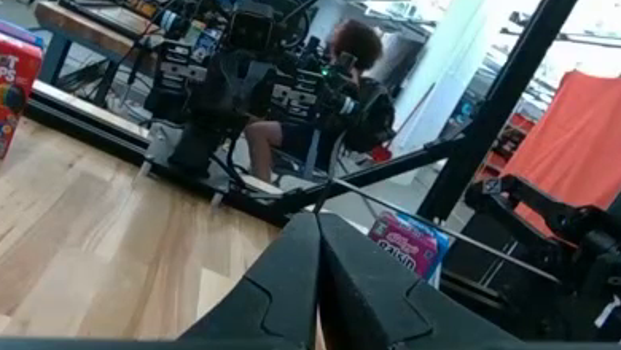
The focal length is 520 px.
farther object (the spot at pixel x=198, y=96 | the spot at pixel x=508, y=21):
spot at pixel x=508, y=21
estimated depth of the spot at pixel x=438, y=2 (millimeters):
5221
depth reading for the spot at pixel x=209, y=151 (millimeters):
719
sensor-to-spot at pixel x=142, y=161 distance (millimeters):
712
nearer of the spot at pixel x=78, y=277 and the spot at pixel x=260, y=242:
spot at pixel x=78, y=277
